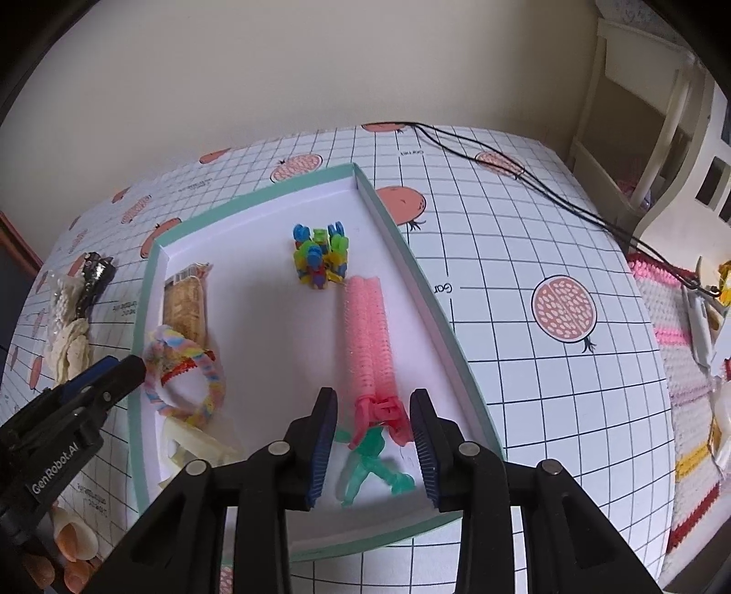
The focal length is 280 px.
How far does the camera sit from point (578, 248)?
0.711 feet

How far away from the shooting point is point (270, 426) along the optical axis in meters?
0.16

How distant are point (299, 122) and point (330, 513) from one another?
1.661 ft

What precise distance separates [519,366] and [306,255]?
0.16 meters

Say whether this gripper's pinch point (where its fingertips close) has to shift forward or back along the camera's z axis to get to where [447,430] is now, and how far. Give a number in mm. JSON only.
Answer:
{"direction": "back", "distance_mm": 41}

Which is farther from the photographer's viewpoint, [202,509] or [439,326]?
[439,326]

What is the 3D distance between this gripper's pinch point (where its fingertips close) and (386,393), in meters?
0.01

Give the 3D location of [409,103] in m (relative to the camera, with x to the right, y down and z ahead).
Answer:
(0.061, -0.347, 0.341)

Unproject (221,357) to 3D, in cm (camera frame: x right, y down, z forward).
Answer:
(-11.0, 2.6, 18.6)

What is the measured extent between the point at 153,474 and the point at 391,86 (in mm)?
543

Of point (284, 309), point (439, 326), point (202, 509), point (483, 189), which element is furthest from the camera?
point (483, 189)

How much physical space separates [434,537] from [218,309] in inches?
8.89

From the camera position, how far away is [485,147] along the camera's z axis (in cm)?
30.7

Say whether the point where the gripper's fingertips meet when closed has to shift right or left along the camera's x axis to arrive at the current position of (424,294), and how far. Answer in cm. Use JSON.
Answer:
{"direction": "right", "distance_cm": 3.3}

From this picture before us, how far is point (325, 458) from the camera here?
8.2 centimetres

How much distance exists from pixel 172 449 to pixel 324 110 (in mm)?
479

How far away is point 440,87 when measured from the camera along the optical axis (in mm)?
313

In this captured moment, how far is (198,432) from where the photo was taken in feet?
0.47

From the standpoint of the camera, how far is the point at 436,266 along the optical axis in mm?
214

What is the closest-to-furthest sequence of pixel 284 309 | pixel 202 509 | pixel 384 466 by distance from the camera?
pixel 202 509 < pixel 384 466 < pixel 284 309

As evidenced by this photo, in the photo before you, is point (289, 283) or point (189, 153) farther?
point (189, 153)

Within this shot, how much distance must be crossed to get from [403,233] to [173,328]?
203 millimetres

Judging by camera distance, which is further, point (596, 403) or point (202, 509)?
point (596, 403)

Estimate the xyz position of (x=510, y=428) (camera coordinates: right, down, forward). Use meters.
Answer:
(0.088, 0.066, 0.152)

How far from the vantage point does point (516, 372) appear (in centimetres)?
16.9

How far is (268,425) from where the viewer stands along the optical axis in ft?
0.53

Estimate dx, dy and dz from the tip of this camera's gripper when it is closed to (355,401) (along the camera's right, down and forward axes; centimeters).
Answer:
(-0.9, 0.3, 0.7)
